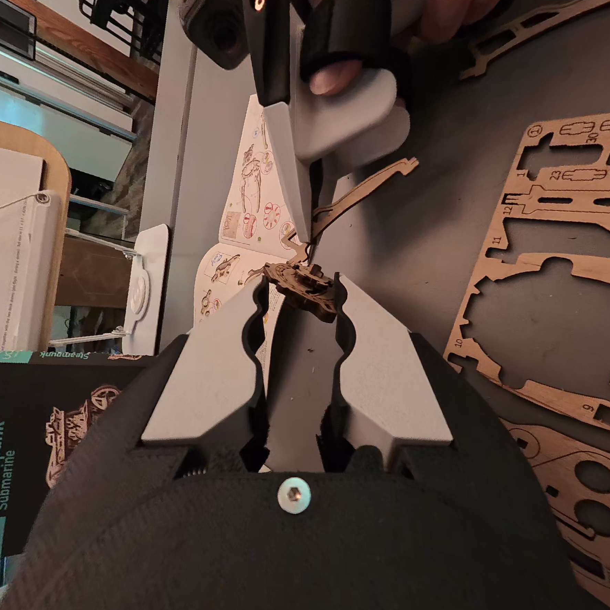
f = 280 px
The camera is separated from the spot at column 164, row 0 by 164 centimeters.
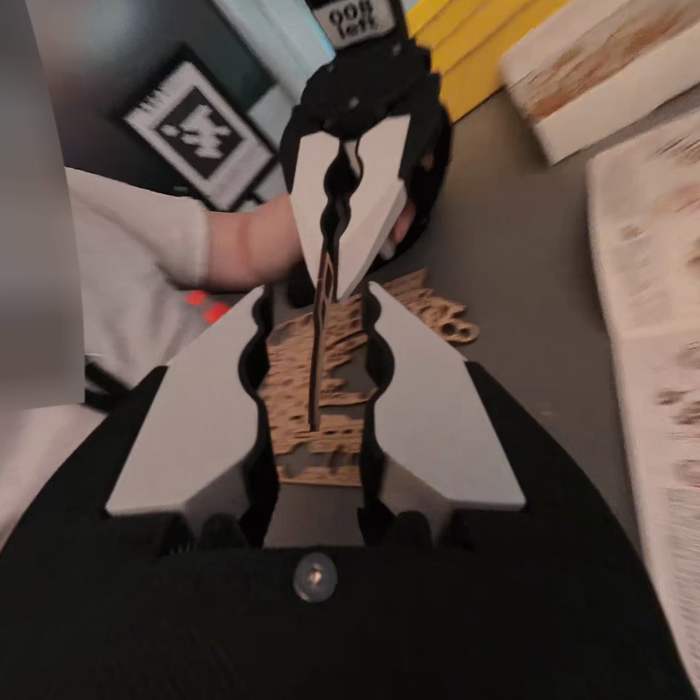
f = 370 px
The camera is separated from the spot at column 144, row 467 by 7 centimeters.
